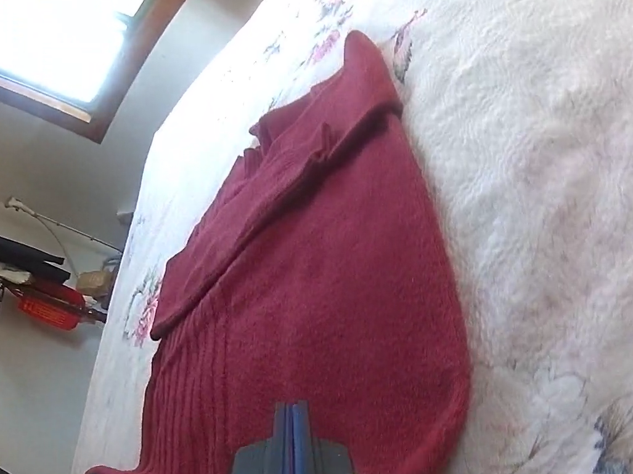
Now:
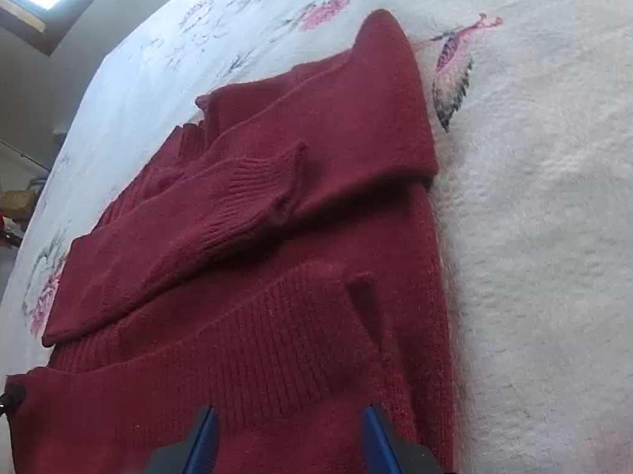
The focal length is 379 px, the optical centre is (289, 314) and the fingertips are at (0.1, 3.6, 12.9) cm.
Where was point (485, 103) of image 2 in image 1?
[421, 60]
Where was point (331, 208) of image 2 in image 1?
[346, 146]
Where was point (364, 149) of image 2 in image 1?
[358, 108]
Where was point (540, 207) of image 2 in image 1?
[454, 91]
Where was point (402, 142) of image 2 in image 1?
[375, 93]
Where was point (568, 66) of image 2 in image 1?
[464, 18]
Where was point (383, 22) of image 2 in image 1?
[355, 37]
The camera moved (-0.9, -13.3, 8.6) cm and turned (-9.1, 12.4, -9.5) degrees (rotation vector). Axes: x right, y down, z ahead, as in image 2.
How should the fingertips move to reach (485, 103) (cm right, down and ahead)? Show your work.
In image 1: (421, 60)
Lens distortion: too large to triangulate
Depth ≈ 16.6 cm
Right of the camera ≈ 10.9 cm
Down from the camera ≈ -11.7 cm
From the fingertips = (right, down, depth) − fingertips = (10.9, -11.7, 16.6) − (0.1, 3.6, 12.9) = (10.8, -15.3, 3.7) cm
If I closed now, would that point be between the fingertips? no
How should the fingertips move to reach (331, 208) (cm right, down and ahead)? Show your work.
In image 1: (346, 146)
Lens distortion: too large to triangulate
Depth ≈ 20.2 cm
Right of the camera ≈ 2.3 cm
Down from the camera ≈ -5.9 cm
From the fingertips = (right, down, depth) − fingertips = (2.3, -5.9, 20.2) − (0.1, 3.6, 12.9) = (2.2, -9.5, 7.3) cm
If I closed now, would that point be between the fingertips? no
